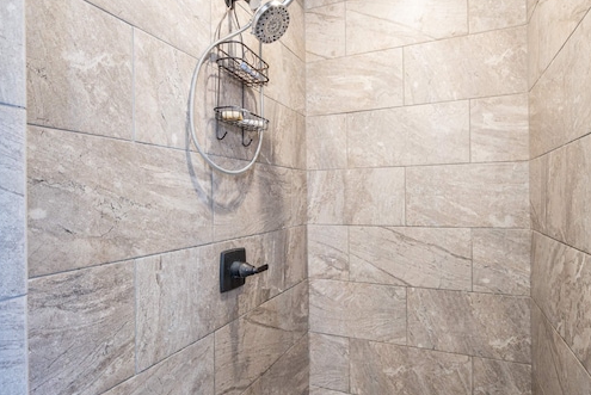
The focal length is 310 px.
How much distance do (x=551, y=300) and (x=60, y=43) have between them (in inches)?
60.7

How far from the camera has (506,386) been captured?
130 centimetres

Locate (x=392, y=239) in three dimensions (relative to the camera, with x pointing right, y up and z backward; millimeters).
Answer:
(496, -212, -1529)

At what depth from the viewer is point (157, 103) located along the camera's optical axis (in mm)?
869

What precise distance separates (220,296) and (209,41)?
86 centimetres

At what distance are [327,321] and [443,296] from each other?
62 cm

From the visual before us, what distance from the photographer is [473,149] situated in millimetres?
1369

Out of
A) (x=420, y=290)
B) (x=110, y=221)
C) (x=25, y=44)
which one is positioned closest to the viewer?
(x=25, y=44)

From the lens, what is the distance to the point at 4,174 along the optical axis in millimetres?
528

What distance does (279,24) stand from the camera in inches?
40.6

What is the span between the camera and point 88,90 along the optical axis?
715 millimetres

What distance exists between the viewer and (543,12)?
3.44 feet

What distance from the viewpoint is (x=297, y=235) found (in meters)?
1.62

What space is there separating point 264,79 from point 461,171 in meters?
0.98

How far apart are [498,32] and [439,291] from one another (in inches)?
48.3

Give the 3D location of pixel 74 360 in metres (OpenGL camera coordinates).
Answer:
(-0.45, -0.34, -0.68)

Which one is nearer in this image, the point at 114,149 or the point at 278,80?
the point at 114,149

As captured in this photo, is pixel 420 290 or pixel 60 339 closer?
pixel 60 339

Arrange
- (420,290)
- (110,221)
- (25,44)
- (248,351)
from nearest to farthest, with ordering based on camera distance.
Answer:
(25,44) < (110,221) < (248,351) < (420,290)

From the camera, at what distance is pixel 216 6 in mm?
1090

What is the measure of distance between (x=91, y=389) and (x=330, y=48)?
1686mm

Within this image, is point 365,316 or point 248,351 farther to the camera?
point 365,316

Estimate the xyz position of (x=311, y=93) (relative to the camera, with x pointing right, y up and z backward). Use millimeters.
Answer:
(96, 576, -1720)
